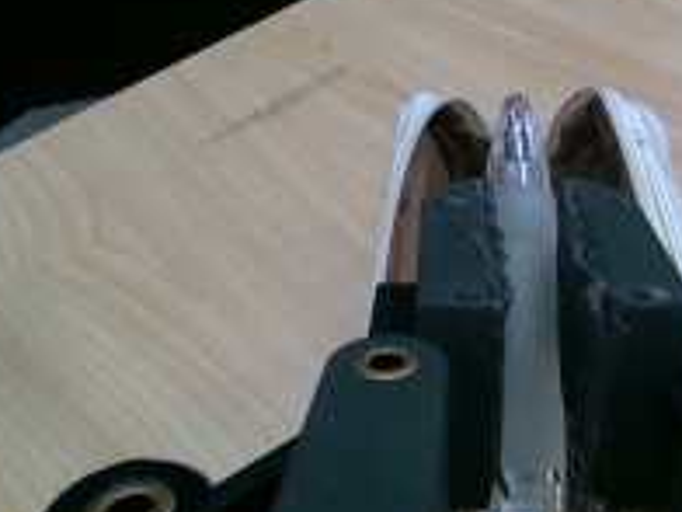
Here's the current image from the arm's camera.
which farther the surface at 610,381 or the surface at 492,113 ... The surface at 492,113.
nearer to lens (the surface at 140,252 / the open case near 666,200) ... The open case near 666,200.
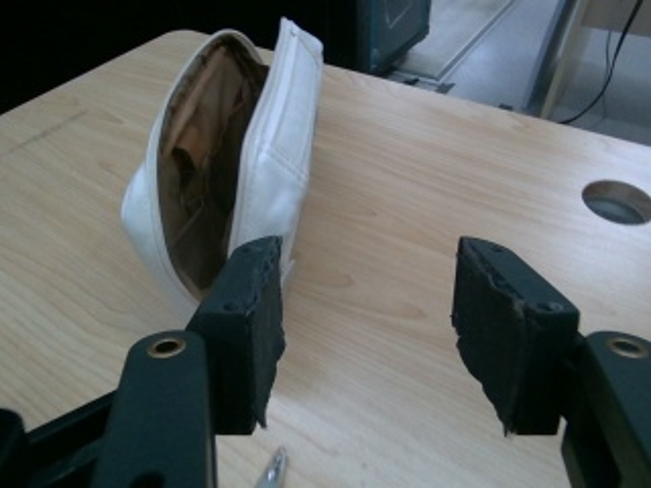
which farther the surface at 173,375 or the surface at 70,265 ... The surface at 70,265.
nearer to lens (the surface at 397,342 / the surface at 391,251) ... The surface at 397,342.
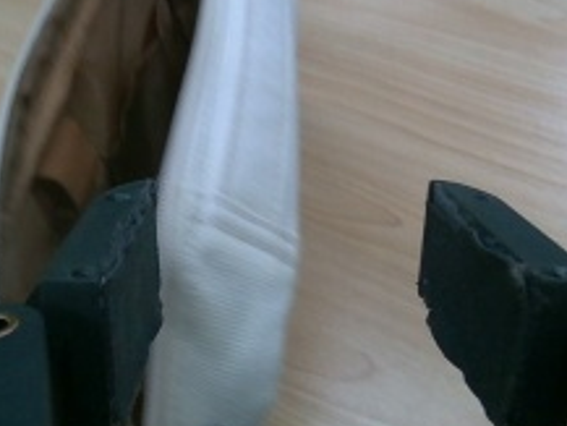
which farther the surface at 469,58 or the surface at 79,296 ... The surface at 469,58.
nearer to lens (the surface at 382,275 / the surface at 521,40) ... The surface at 382,275.
